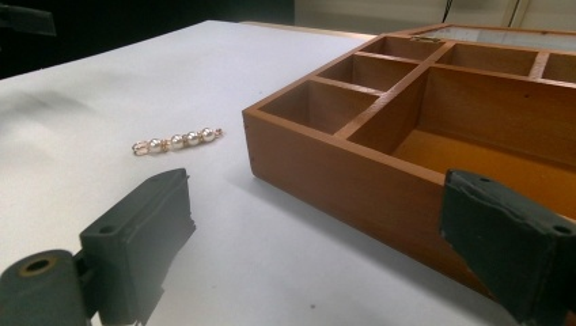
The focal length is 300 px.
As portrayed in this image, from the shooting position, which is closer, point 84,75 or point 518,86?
point 518,86

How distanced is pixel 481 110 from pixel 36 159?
1.174ft

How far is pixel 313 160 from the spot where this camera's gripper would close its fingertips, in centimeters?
4.7

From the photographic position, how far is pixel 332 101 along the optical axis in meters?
0.20

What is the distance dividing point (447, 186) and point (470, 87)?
0.15 m

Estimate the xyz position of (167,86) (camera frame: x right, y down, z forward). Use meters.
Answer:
(-0.149, -0.095, 0.366)

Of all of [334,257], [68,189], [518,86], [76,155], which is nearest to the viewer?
[334,257]

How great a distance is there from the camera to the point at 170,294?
0.14 metres

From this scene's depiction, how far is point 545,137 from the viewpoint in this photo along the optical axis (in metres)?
0.19

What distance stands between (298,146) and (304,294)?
7.4 cm

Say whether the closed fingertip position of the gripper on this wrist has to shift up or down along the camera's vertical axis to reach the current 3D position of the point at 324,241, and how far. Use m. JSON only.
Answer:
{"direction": "down", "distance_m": 0.036}

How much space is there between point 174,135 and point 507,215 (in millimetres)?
255

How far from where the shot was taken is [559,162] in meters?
0.19

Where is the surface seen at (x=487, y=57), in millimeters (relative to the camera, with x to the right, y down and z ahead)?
(162, -86, 239)

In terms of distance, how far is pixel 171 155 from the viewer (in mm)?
241

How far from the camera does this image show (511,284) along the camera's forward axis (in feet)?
0.22

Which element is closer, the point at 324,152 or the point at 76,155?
the point at 324,152

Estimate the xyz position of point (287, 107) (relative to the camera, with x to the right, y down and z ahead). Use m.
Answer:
(0.000, -0.037, 0.202)

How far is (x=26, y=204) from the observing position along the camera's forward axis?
208 millimetres

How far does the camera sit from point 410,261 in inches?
5.78

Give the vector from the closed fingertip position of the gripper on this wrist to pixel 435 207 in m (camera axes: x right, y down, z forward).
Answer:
(0.052, 0.012, 0.009)

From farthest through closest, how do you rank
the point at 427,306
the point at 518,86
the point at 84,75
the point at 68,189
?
1. the point at 84,75
2. the point at 68,189
3. the point at 518,86
4. the point at 427,306

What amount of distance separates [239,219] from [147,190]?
0.10 m

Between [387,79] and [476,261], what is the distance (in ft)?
0.62

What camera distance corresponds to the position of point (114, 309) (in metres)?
0.06

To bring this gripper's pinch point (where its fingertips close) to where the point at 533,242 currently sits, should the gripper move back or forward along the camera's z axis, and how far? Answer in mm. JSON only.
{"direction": "back", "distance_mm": 52}

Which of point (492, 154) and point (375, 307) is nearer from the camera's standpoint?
point (375, 307)
